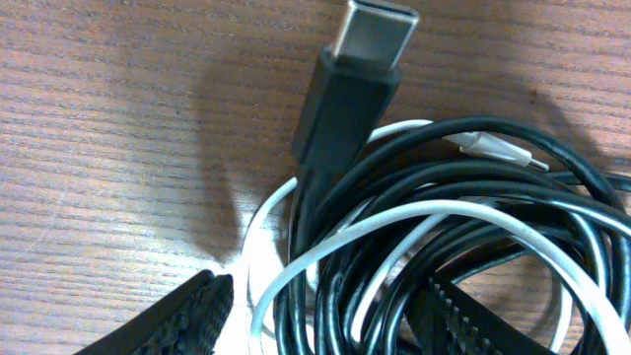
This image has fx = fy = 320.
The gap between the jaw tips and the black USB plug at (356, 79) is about 62 millimeters.
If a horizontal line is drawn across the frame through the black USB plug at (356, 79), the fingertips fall below it.
